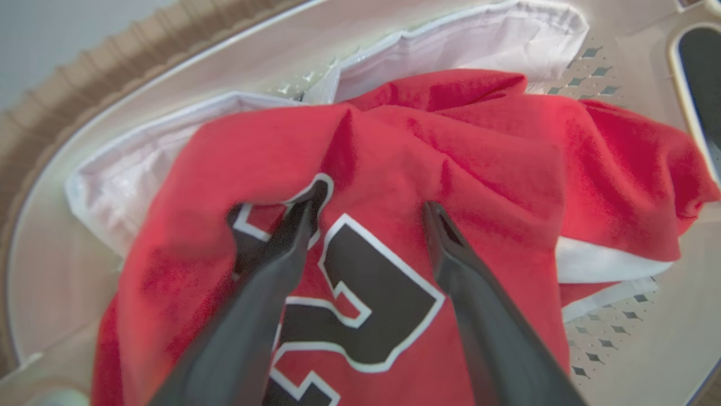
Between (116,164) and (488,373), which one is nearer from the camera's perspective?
(488,373)

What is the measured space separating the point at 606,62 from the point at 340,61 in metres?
0.156

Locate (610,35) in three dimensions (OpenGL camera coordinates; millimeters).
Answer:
(137, 86, -145)

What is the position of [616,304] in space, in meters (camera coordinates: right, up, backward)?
(0.170, -0.075, -0.176)

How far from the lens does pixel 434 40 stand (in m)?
0.146

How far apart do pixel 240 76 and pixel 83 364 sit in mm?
105

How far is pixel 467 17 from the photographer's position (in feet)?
0.476

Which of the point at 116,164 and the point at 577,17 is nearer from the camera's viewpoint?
the point at 116,164

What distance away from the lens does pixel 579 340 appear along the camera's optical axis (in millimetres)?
173

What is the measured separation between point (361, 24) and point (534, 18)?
0.109m

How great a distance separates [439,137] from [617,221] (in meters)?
0.107

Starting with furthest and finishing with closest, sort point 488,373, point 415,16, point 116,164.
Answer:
1. point 415,16
2. point 116,164
3. point 488,373

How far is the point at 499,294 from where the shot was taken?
0.069 m

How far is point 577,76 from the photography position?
169 mm

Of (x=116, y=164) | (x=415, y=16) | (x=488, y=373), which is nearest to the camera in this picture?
(x=488, y=373)

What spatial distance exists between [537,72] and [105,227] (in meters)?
0.227

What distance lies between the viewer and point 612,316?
17.2cm

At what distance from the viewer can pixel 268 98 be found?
4.15 inches

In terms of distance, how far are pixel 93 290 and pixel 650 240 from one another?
0.753 feet

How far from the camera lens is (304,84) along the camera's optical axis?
120 millimetres

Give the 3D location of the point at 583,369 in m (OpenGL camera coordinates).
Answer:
(0.134, -0.107, -0.159)

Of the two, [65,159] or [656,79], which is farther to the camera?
[656,79]

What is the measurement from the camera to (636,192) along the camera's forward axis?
0.127m
